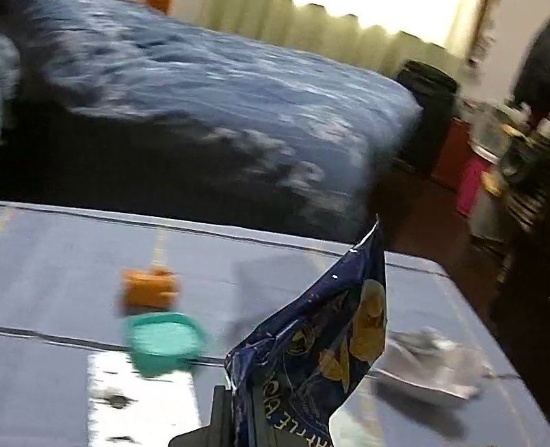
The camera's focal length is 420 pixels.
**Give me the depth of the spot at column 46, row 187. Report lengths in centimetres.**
72 cm

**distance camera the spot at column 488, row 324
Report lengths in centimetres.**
143 cm

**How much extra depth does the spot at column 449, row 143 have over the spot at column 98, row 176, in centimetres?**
204 cm

